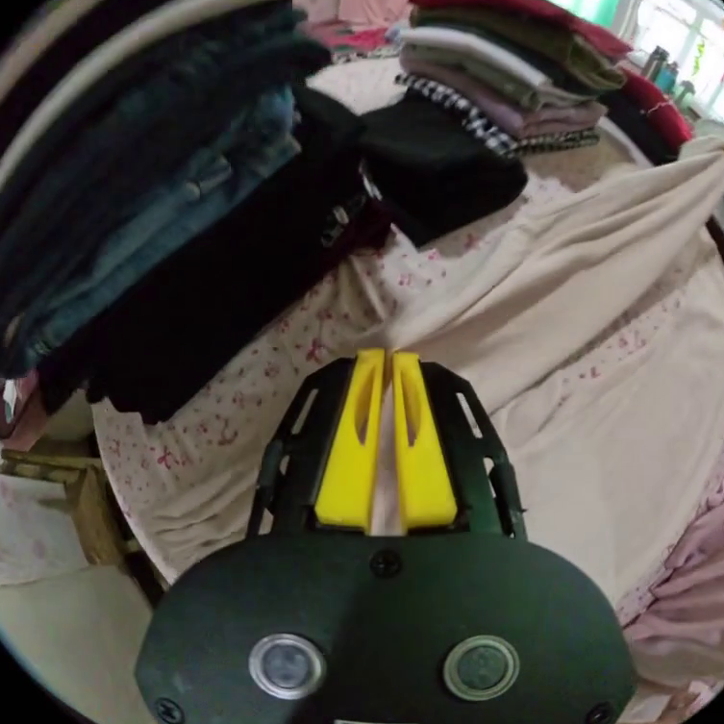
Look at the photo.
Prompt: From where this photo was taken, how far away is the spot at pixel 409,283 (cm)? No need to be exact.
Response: 31 centimeters

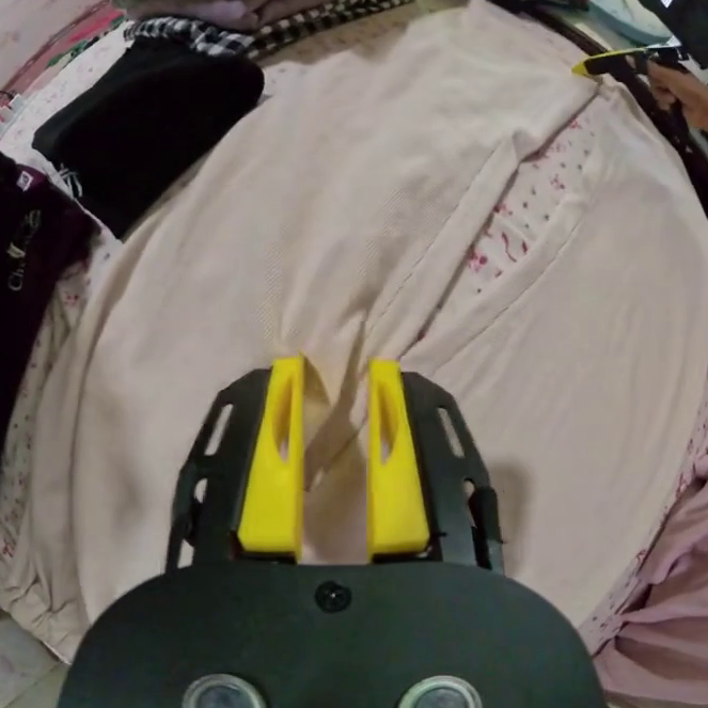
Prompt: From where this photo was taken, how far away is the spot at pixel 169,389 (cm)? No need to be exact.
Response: 20 centimeters

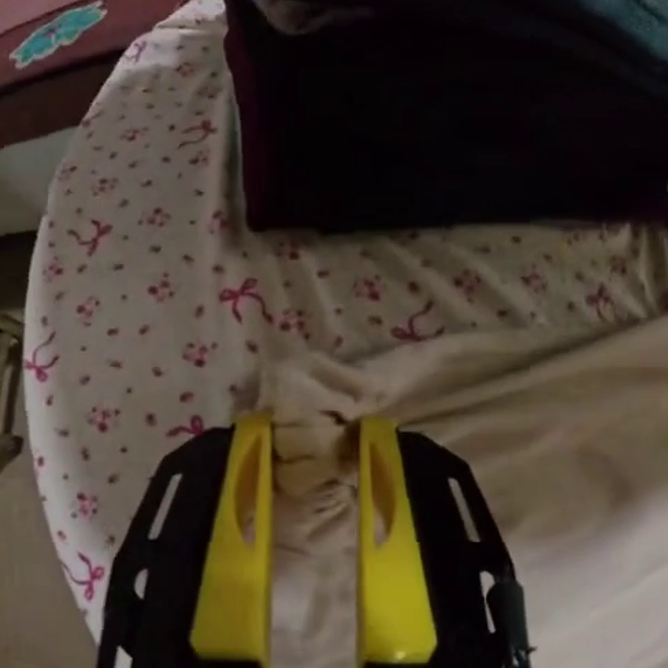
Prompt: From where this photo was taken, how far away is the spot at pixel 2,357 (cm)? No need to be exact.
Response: 98 centimeters

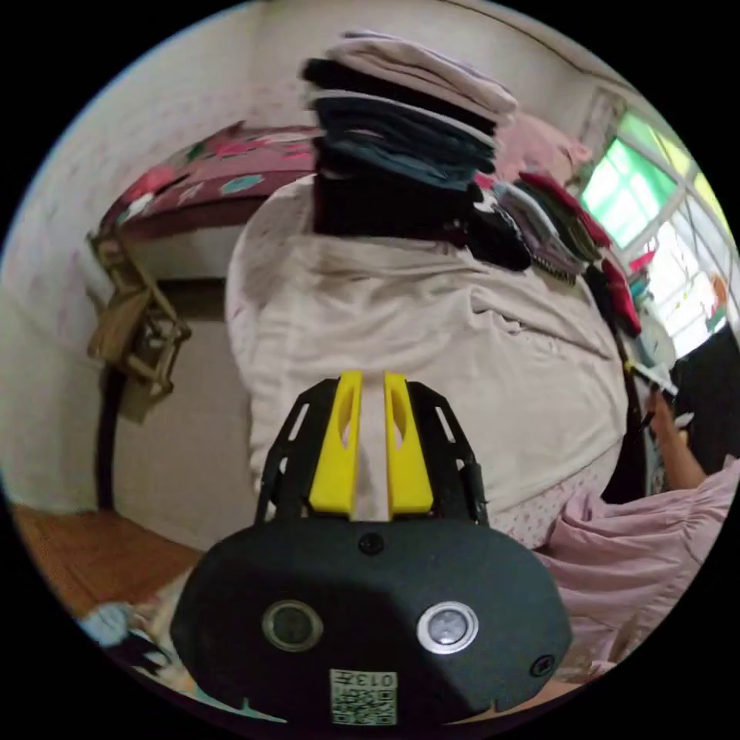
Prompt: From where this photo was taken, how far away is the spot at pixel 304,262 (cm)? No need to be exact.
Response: 38 centimeters

